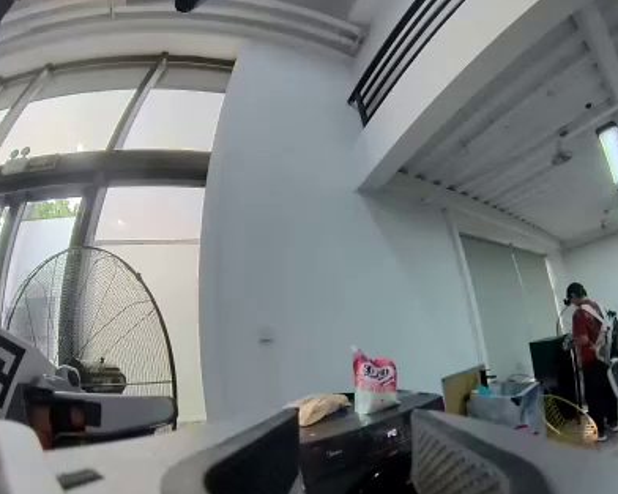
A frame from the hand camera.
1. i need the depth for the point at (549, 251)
11.2 ft
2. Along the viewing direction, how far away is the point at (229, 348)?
4.1 ft
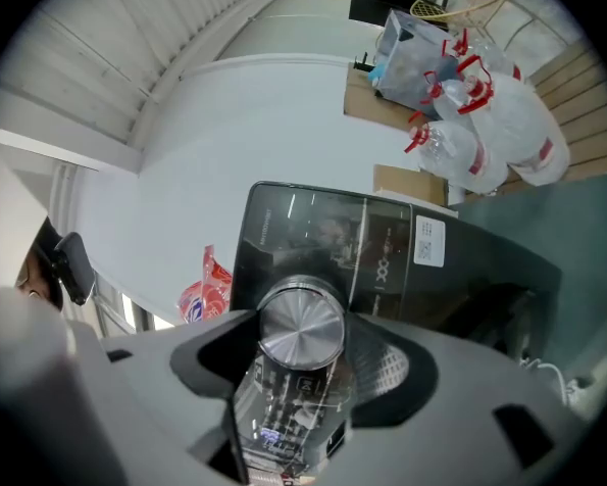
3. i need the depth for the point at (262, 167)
2.8 ft
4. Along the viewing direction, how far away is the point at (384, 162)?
2.7 ft
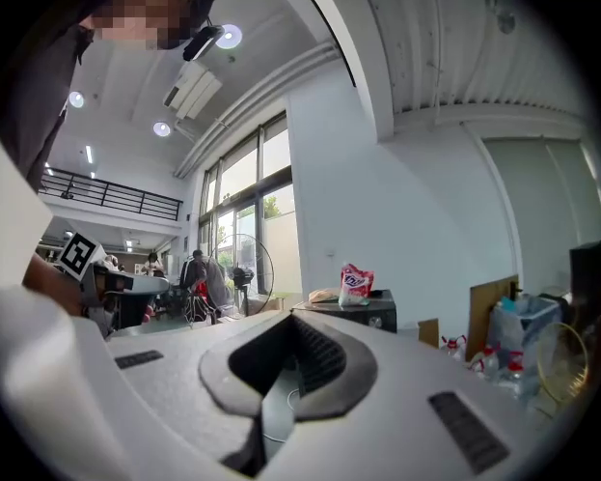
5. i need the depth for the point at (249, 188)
9.0 ft
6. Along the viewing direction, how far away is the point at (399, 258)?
4.0 ft
